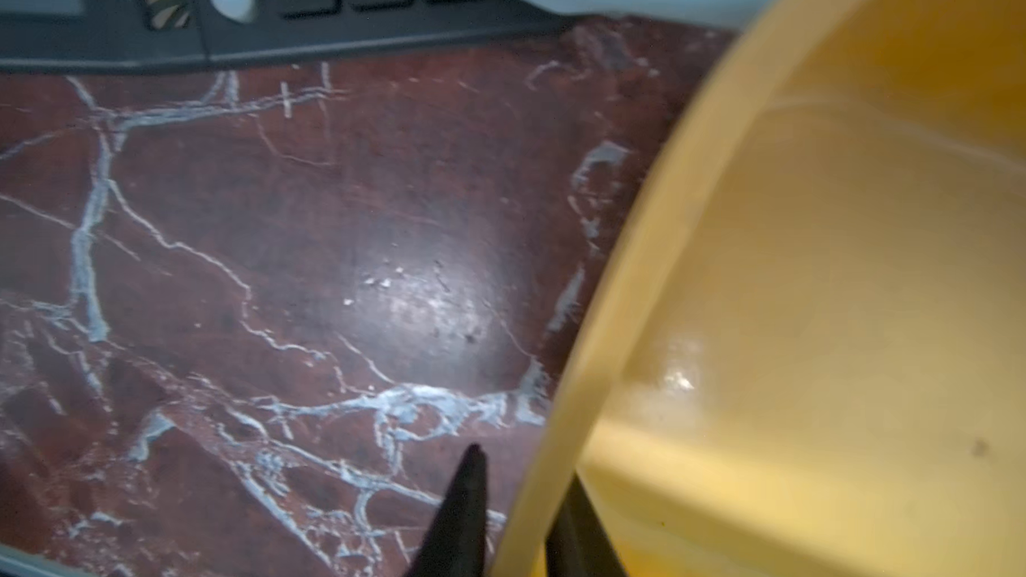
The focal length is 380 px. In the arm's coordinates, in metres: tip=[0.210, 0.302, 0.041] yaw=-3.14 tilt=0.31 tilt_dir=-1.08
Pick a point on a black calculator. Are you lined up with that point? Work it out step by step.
Black calculator: at (155, 47)
Where the gripper would land: (529, 400)
Offset right in the picture ≈ -0.086 m
Offset up in the picture ≈ 0.094 m
Picture right, in the arm's axes = (cos(yaw), sin(yaw)) = (cos(-3.14), sin(-3.14)) = (-1.000, -0.002)
Picture up, in the arm's axes = (-sin(yaw), cos(yaw)) = (0.002, -1.000)
Move = offset right × picture right + offset up × picture up = -0.086 × (-1.000, -0.002) + 0.094 × (0.002, -1.000) = (0.086, -0.094) m
Target = tip + move = (0.210, 0.302) + (0.086, -0.094) = (0.296, 0.208) m
Length of the move = √(0.086² + (-0.094)²) = 0.127 m
Lined up (within 0.02 m)? 0.127 ≥ 0.02, so no
